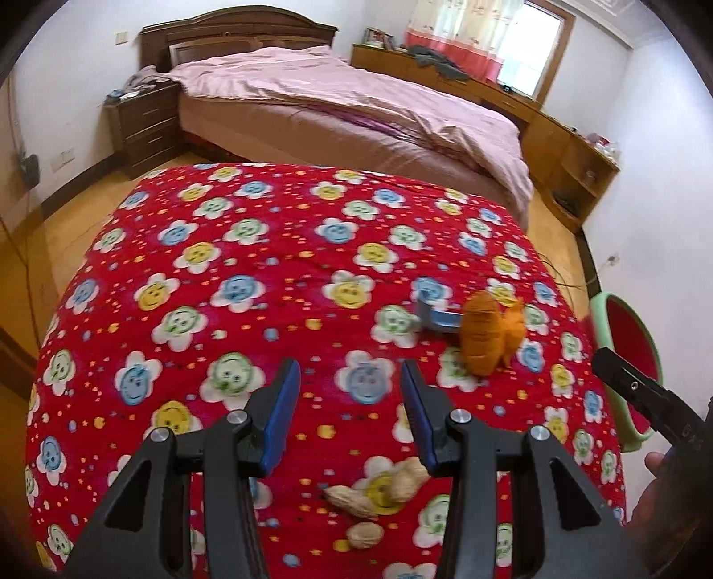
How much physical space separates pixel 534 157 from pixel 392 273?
303.1 centimetres

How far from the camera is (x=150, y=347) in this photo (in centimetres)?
15.2

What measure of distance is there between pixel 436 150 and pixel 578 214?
2.172 meters

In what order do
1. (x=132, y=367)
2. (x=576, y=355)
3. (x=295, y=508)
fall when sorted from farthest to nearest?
(x=576, y=355)
(x=132, y=367)
(x=295, y=508)

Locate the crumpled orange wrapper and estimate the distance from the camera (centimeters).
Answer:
[484, 341], 17.5 centimeters

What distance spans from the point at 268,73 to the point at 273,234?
1.549 metres

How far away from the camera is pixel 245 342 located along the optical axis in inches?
6.78

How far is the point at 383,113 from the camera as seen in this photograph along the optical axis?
807 millimetres

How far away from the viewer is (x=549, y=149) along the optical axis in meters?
1.969

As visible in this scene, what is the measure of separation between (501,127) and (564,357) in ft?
5.369

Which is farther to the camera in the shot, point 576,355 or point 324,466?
point 576,355

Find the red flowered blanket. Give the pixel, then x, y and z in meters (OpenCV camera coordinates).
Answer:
(250,276), at (-0.083, -0.014, 0.209)

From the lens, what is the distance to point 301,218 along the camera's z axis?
266 mm

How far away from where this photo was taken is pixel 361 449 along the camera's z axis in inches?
5.69

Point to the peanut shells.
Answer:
(406, 483)

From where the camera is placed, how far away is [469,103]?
1.600 meters

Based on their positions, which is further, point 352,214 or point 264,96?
point 264,96

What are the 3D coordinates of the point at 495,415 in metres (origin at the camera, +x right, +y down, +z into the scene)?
(0.106, 0.090, 0.171)

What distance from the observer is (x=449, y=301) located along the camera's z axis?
233 millimetres

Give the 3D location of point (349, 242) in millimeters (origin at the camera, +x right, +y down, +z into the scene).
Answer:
(-3, -49, 254)

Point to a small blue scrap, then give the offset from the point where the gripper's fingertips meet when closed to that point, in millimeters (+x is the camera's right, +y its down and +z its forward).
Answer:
[435, 319], offset (61, -16, 68)
